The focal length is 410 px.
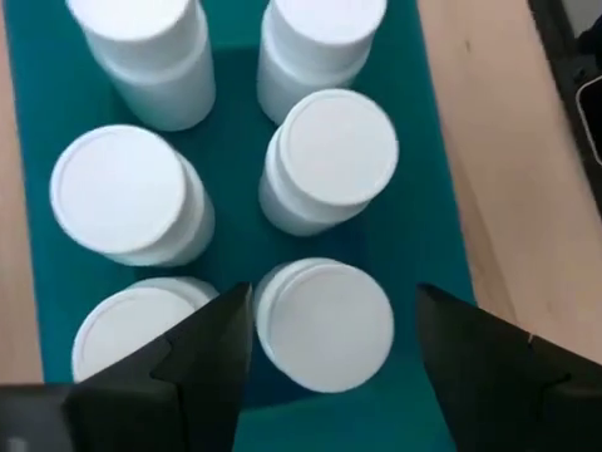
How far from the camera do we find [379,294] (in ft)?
0.376

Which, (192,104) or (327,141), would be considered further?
(192,104)

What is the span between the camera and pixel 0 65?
176mm

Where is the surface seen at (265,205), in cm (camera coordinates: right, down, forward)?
(-1.5, -0.8, 16.6)

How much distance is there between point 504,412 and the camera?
68mm

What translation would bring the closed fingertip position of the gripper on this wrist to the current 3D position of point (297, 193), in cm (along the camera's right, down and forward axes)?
(-1.0, -2.9, 1.0)

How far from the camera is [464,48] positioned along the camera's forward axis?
0.210 m

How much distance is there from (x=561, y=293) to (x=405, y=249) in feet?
0.289

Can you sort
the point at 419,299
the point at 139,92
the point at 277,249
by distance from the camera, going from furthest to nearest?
1. the point at 277,249
2. the point at 139,92
3. the point at 419,299

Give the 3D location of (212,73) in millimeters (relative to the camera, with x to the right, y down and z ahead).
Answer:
(-36, -61, 163)

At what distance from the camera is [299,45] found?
129 millimetres

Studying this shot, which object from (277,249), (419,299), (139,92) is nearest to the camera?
(419,299)

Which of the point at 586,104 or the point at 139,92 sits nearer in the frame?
the point at 139,92

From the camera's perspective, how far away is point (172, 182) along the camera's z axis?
0.360 feet

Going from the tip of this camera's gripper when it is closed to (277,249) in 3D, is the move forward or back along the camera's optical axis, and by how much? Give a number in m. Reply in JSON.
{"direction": "forward", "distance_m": 0.073}

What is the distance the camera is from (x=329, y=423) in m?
0.174

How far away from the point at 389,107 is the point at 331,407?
13.7cm

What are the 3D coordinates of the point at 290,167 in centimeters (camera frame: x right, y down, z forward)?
(-0.3, -1.6, 11.5)

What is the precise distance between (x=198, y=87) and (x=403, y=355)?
0.141 metres

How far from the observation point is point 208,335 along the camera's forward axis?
0.074 m

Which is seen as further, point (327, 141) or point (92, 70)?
point (92, 70)

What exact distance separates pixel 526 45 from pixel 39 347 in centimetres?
27.4

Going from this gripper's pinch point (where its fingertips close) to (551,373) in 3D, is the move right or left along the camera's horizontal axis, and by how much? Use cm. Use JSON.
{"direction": "right", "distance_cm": 2.8}

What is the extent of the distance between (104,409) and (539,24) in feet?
0.866

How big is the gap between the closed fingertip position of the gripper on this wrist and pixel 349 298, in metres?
0.006

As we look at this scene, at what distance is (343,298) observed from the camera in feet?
0.372
